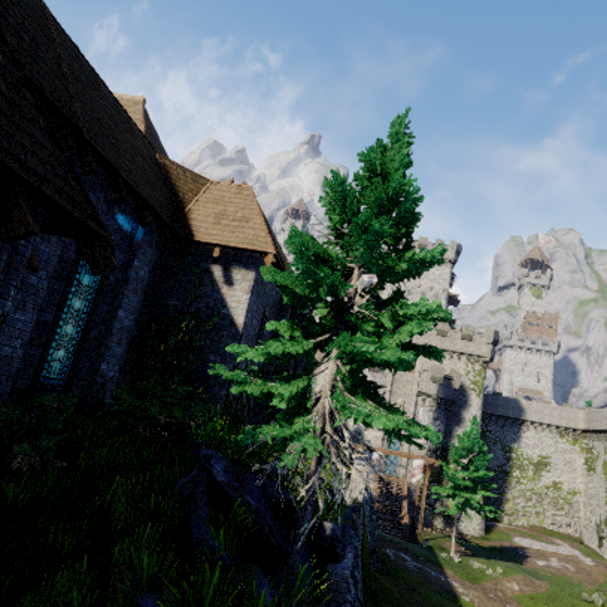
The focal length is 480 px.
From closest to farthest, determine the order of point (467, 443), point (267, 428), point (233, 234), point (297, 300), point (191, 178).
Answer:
point (267, 428) < point (297, 300) < point (233, 234) < point (191, 178) < point (467, 443)

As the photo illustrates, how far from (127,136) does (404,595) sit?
938 inches

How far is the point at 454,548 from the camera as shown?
122 ft

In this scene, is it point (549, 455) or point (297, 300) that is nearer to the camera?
point (297, 300)

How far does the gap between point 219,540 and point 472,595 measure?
28.3 m

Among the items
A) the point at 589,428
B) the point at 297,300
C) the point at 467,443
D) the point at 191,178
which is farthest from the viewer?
the point at 589,428

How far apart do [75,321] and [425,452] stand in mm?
45454

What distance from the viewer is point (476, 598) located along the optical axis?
94.3 feet

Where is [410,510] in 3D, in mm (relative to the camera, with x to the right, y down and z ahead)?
(11516, 21854, 49232)

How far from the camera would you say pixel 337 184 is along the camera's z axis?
1020 cm

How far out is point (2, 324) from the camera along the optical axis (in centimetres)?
622

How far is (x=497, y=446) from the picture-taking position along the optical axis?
197 ft

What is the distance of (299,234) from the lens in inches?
365

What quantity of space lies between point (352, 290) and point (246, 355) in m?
2.63

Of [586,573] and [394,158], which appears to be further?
[586,573]

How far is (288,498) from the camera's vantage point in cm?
913

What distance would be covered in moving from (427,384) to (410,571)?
25639 millimetres

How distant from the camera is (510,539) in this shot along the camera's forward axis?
4856cm

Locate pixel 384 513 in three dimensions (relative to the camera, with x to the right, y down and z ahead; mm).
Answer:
(7376, 18786, 42017)

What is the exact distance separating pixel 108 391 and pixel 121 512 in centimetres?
557

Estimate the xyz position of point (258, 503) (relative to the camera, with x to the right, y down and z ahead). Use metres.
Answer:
(-0.75, 3.57, 8.68)

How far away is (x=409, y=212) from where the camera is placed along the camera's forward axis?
395 inches

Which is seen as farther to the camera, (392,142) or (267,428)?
(392,142)
